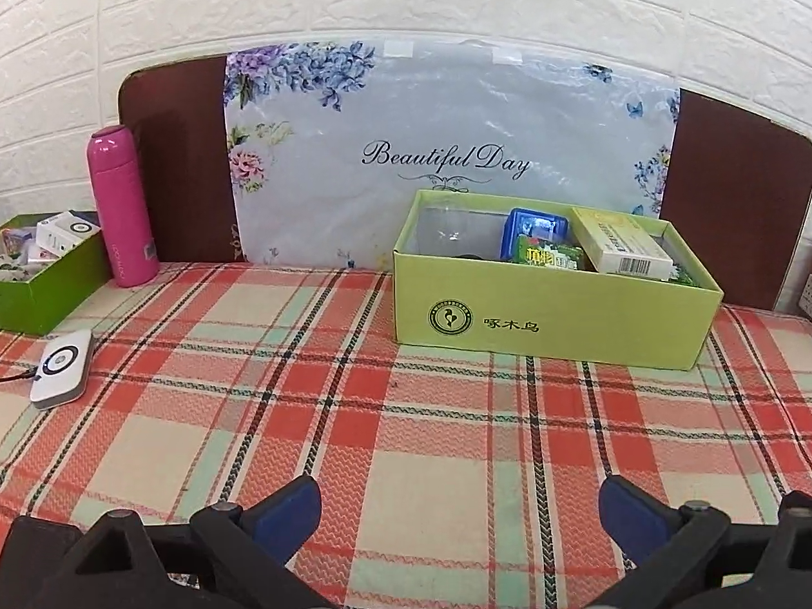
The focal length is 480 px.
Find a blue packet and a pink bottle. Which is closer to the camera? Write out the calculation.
Blue packet: pixel (524, 223), depth ≈ 44.3 cm
Pink bottle: pixel (112, 162), depth ≈ 38.9 cm
Compare the depths: 38.9 < 44.3
Answer: pink bottle
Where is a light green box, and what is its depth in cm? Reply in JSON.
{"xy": [463, 304], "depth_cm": 38.2}
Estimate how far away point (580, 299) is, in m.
0.372
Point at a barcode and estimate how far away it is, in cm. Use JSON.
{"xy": [635, 266], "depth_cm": 36.7}
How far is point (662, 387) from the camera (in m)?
0.394
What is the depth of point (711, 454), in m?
0.337
